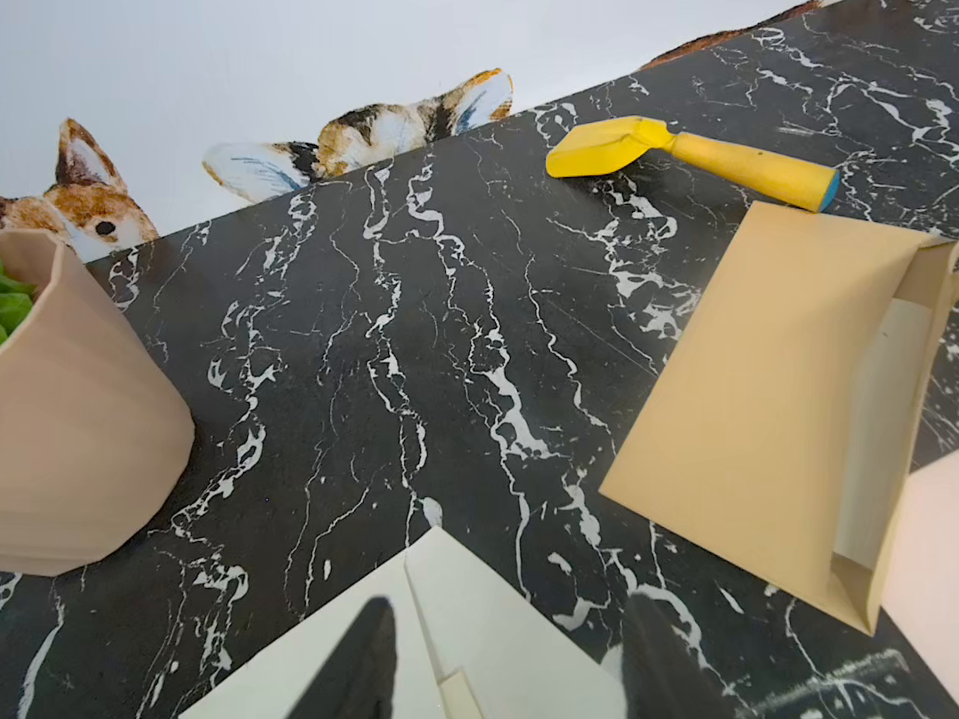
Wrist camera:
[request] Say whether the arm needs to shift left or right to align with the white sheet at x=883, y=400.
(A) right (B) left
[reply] (A) right
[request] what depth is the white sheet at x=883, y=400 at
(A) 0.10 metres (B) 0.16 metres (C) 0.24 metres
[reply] (C) 0.24 metres
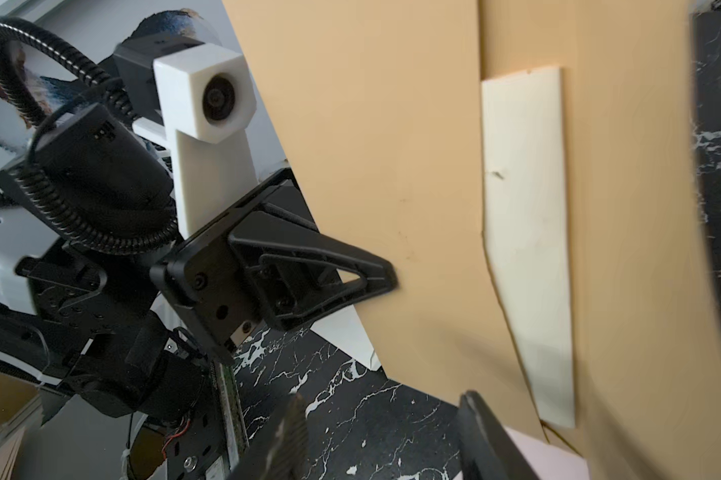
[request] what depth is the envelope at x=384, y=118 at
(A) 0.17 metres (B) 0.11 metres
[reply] (B) 0.11 metres
